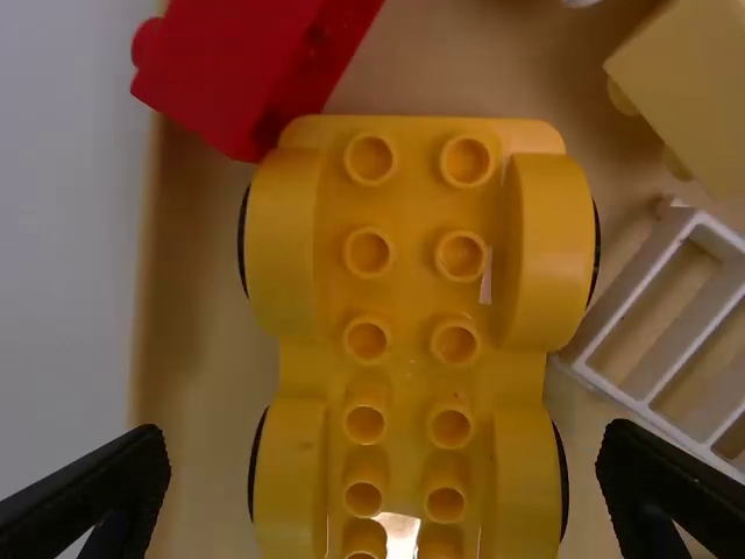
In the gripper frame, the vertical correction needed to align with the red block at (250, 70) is 72 millimeters up.
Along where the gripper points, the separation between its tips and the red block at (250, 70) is 7 millimeters.
